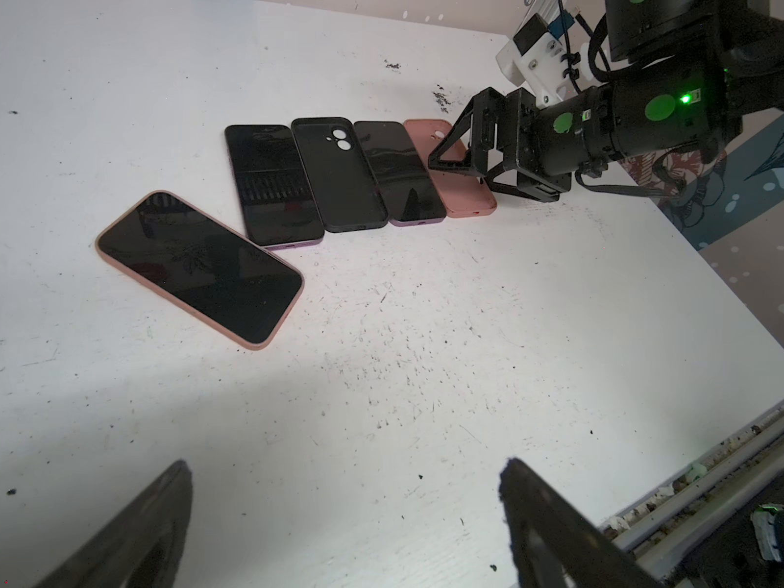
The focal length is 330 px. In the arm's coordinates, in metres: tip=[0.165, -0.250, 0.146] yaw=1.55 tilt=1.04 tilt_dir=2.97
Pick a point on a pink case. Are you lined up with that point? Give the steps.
Pink case: pixel (200, 268)
Where the gripper would land, going straight down: (283, 495)
Gap right in the image ~ -0.080 m
Gap up in the image ~ 0.146 m
Image right, in the arm's axes = (cos(yaw), sin(yaw)) = (cos(1.55), sin(1.55)) = (0.021, 1.000)
Image up, in the arm's axes = (-sin(yaw), cos(yaw)) = (-1.000, 0.021)
Move = gap right * image right + gap up * image up = -0.080 * (0.021, 1.000) + 0.146 * (-1.000, 0.021) = (-0.148, -0.077) m
New position = tip + move = (0.165, -0.250) + (-0.148, -0.077) = (0.017, -0.327) m
Distance to move = sqrt((-0.148)**2 + (-0.077)**2) = 0.167 m
Lined up (within 0.02 m)? 0.167 >= 0.02, so no
